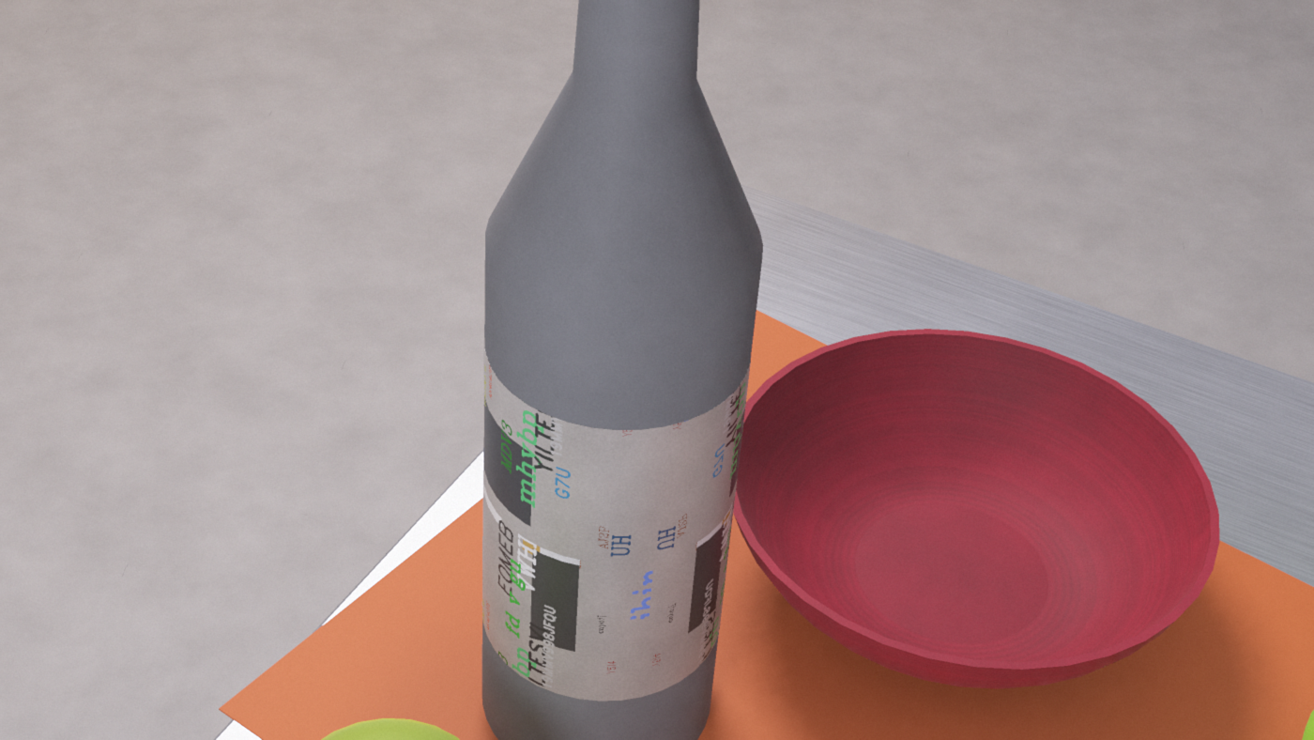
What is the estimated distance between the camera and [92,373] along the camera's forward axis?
1720 millimetres

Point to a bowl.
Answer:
(972, 507)

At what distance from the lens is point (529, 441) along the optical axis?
558mm

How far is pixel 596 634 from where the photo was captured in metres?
0.596

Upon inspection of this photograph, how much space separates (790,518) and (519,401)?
0.192 metres

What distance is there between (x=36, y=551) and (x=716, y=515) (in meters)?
1.092

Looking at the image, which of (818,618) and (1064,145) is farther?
(1064,145)

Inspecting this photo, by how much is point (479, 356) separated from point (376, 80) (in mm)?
464

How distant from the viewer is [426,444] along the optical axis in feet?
5.500

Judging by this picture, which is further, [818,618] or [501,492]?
[818,618]

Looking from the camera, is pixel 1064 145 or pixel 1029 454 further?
pixel 1064 145

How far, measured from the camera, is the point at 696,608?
1.990 feet

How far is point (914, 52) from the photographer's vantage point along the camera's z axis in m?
2.215

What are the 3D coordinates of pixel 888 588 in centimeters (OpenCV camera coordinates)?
(8.1, 7.7, 71.0)

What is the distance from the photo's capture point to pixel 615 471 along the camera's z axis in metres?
0.555

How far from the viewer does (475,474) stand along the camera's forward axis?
0.749 meters

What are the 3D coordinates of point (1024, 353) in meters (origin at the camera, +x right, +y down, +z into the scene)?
(0.137, -0.006, 0.751)

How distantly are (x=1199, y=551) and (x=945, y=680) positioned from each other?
106mm
